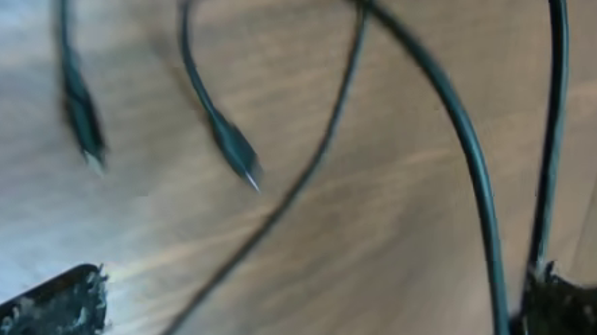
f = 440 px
Q1. Are you pointing at the smaller plug at [232, 143] closely enough that the miss is under 3 cm? Yes or no?
A1. No

Q2. Let me know the depth of the smaller plug at [232, 143].
A2. 22.3 cm

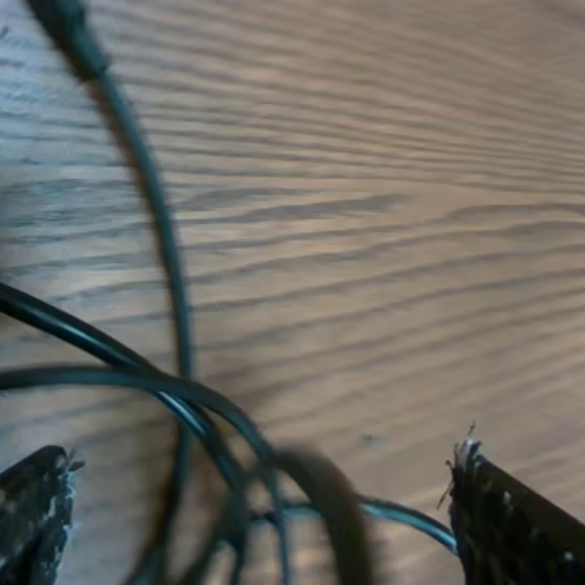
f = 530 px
Q3. Let me know the depth of the black plug at [70, 39].
A3. 12.4 cm

